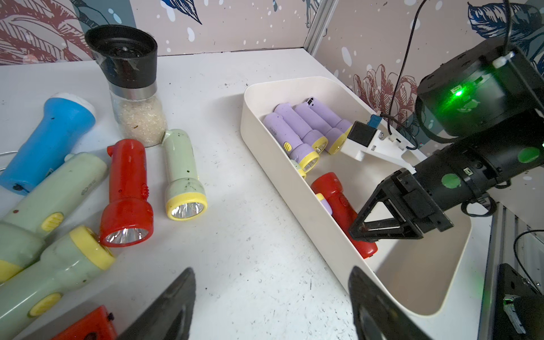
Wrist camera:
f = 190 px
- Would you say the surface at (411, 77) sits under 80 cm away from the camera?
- Yes
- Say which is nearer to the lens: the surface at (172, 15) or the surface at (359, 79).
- The surface at (172, 15)
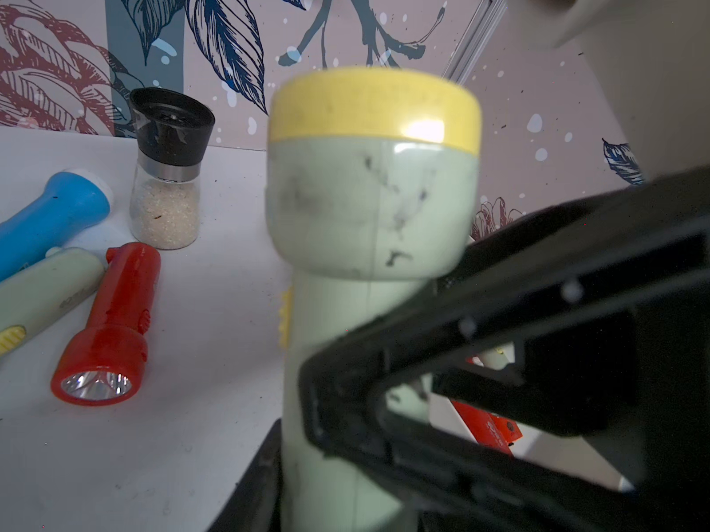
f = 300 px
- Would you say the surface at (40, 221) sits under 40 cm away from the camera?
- Yes
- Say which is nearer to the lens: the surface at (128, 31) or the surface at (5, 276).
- The surface at (5, 276)
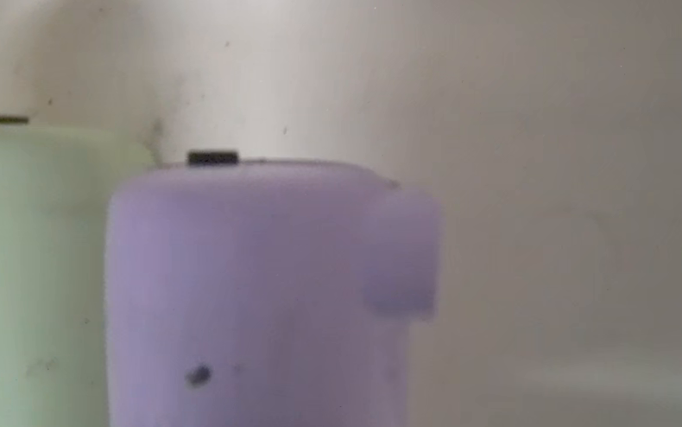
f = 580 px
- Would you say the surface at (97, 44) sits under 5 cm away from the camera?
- No
